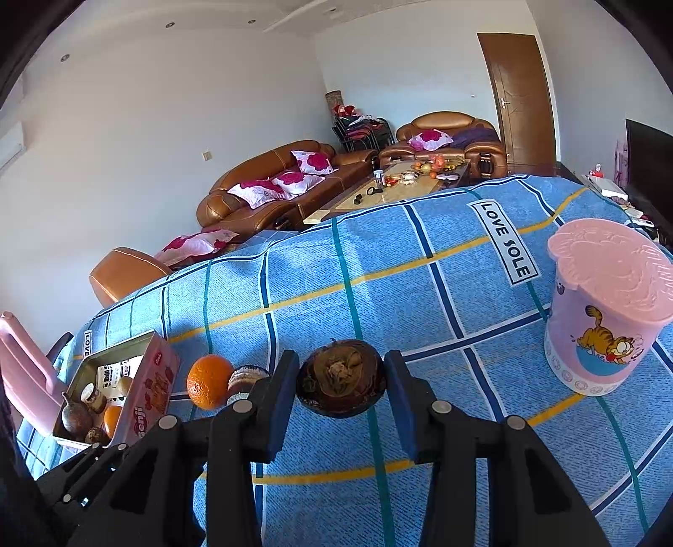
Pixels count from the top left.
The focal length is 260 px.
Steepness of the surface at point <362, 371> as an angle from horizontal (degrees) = 23
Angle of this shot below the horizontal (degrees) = 34
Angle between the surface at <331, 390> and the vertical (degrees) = 64
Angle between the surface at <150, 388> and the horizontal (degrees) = 87
